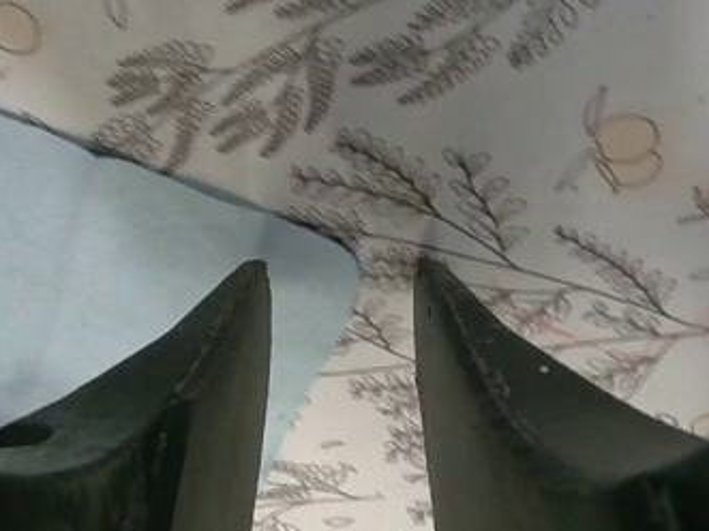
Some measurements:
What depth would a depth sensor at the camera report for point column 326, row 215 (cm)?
14.7 centimetres or so.
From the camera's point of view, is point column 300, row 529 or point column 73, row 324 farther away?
Point column 300, row 529 is the more distant one.
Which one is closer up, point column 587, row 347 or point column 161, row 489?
Point column 161, row 489.
